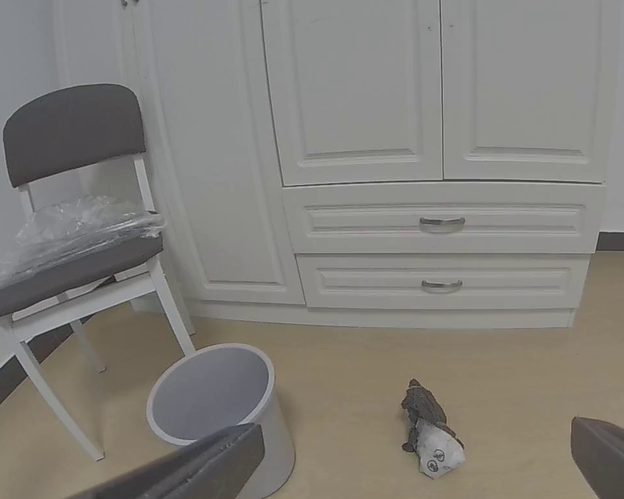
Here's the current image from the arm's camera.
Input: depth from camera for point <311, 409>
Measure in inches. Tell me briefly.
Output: Looks like 29.9 inches.
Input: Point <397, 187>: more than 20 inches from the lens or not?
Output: Yes.
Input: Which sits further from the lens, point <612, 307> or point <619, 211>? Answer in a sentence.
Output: Point <619, 211> sits farther back.
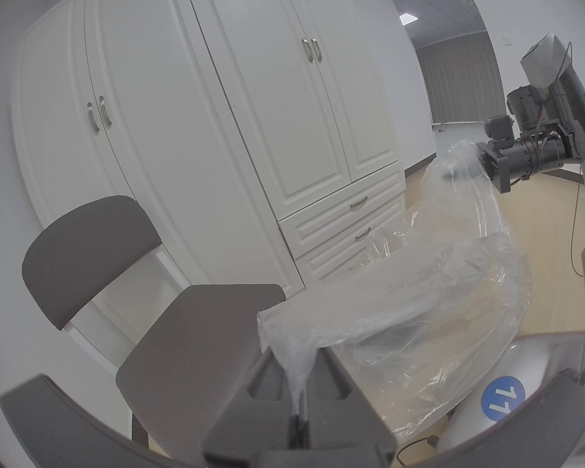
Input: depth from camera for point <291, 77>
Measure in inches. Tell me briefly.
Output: Looks like 22.5 inches.
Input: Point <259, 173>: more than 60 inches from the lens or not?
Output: No.
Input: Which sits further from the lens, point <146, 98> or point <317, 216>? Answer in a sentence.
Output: Point <317, 216> sits farther back.
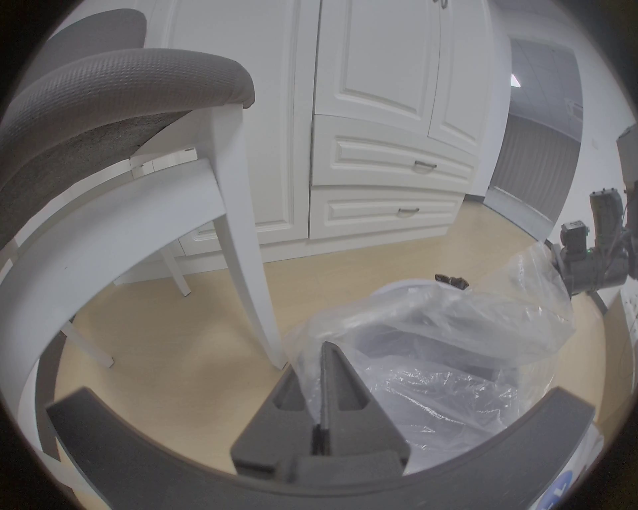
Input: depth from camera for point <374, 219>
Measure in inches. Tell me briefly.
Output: Looks like 23.6 inches.
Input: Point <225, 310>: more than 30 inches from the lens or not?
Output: No.
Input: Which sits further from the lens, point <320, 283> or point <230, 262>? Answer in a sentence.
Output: Point <320, 283> sits farther back.
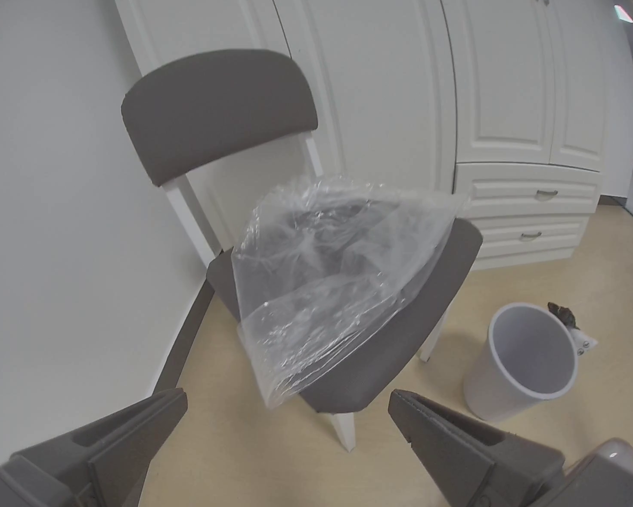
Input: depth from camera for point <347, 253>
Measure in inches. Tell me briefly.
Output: Looks like 11.0 inches.
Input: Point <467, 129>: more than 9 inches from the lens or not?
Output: Yes.
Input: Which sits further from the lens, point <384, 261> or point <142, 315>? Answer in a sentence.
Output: Point <142, 315> sits farther back.
